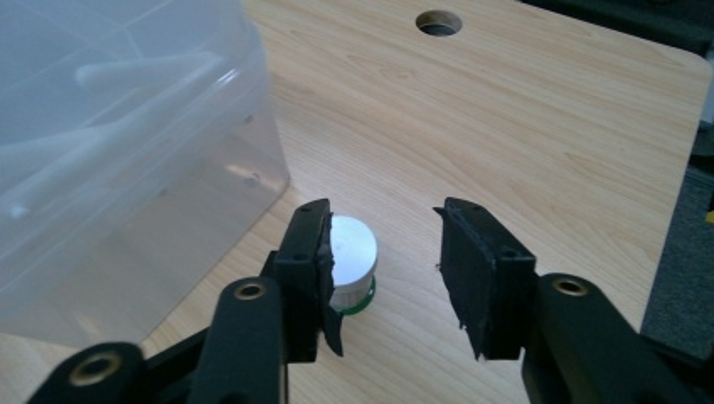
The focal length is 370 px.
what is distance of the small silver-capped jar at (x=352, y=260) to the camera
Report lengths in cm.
approx. 18.7 centimetres
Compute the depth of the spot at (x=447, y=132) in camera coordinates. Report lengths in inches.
approx. 12.0 inches
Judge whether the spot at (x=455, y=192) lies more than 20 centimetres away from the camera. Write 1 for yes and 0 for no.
1
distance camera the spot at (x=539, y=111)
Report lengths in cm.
approx. 31.5 centimetres
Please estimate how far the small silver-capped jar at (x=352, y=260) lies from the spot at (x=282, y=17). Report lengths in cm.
approx. 33.0 centimetres
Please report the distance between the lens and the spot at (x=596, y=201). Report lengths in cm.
approx. 26.5 centimetres
